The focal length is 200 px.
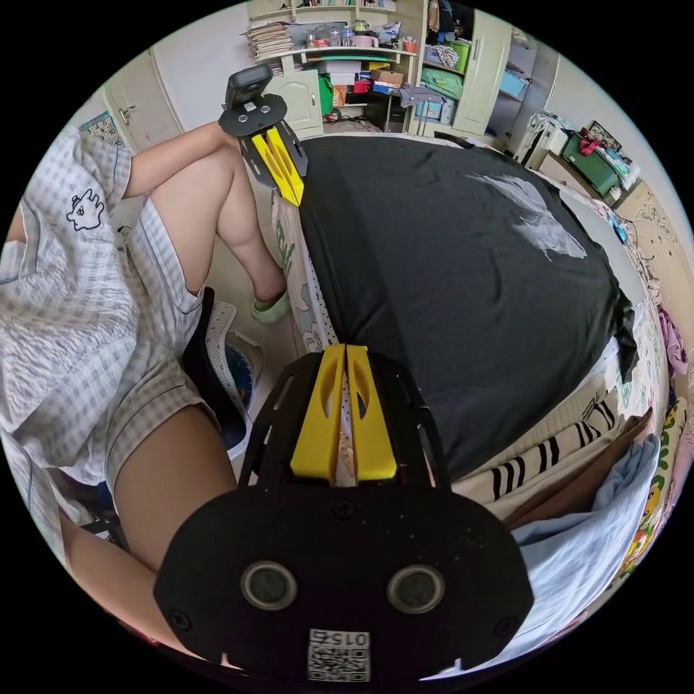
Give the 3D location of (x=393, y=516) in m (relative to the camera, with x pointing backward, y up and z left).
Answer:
(-0.042, -0.043, -0.012)

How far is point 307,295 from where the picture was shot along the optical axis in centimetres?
34.0

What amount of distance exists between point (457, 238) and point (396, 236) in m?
0.111

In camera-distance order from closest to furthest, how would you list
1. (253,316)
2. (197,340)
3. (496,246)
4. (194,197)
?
(496,246)
(194,197)
(197,340)
(253,316)

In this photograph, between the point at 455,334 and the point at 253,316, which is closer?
the point at 455,334

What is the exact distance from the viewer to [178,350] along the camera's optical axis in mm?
502

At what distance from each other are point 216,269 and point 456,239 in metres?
1.341

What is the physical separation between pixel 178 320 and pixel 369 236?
0.576m

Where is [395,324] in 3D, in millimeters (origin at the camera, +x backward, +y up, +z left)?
(-252, 35, -61)

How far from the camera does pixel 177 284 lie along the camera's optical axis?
17.53 inches

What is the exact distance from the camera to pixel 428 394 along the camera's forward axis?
22.8 cm

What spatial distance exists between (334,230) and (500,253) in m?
0.295

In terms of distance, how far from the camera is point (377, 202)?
0.306 meters

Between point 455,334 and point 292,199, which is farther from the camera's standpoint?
point 292,199

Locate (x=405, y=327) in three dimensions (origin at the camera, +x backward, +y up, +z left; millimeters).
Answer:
(-248, 32, -72)

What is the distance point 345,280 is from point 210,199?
0.573 meters

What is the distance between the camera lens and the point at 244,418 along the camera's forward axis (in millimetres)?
657

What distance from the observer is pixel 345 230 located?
0.293 meters

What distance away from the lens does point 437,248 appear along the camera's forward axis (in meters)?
0.278

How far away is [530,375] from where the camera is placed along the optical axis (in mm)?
226

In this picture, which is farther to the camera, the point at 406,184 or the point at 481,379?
the point at 406,184

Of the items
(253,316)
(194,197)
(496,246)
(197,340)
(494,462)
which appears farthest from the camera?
(253,316)

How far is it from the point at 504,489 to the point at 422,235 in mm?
402
